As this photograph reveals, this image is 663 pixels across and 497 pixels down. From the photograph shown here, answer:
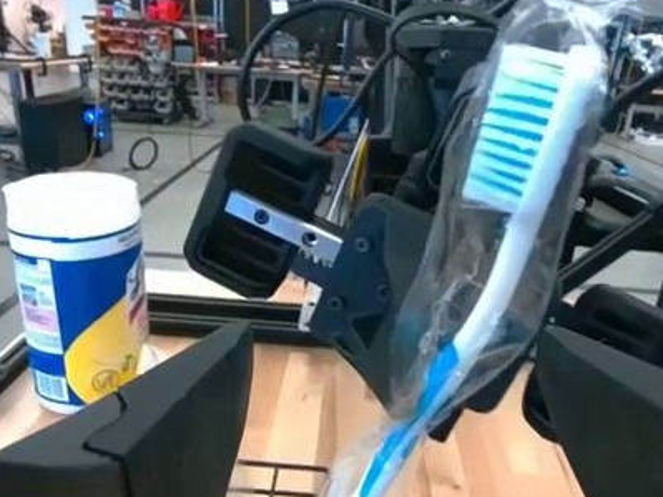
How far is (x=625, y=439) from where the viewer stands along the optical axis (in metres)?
0.077

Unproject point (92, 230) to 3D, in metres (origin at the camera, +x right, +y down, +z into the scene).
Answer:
(-0.193, -0.015, 0.439)

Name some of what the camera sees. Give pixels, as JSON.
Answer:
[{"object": "toothbrush", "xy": [519, 132]}]

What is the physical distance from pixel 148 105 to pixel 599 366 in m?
4.875

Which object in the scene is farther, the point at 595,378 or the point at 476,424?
the point at 476,424

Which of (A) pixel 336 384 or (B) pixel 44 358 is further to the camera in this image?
(A) pixel 336 384

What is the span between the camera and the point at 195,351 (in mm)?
91

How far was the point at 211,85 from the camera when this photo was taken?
14.912 ft

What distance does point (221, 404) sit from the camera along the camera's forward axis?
8.8cm

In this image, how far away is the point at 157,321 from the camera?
25.08 inches

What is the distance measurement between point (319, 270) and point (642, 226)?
1.620 ft

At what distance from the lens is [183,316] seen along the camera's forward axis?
0.649 meters

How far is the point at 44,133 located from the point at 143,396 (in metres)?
4.168

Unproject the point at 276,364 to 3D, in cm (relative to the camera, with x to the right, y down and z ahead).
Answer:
(-6.1, 13.0, 60.3)

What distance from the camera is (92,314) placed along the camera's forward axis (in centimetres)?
45.6

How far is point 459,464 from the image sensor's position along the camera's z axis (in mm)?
470

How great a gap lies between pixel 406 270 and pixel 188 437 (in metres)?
0.124

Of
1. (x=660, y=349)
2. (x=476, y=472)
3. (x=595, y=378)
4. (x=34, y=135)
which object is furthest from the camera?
(x=34, y=135)
